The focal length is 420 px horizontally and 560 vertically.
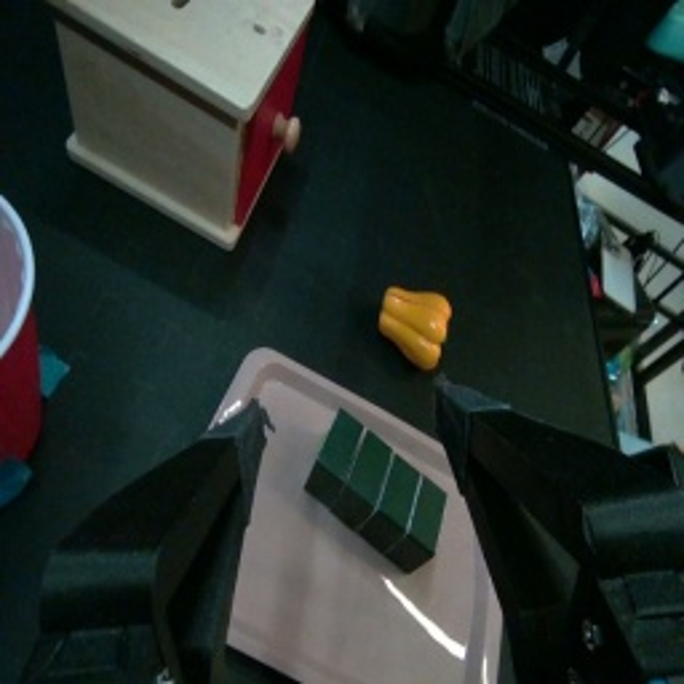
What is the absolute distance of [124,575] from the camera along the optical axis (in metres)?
0.069

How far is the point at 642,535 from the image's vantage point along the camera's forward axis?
0.072 metres

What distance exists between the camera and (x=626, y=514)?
7.3cm

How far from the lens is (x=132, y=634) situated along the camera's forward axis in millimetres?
68

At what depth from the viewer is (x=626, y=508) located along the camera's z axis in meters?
0.073

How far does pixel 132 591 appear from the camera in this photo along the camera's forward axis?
0.225 ft
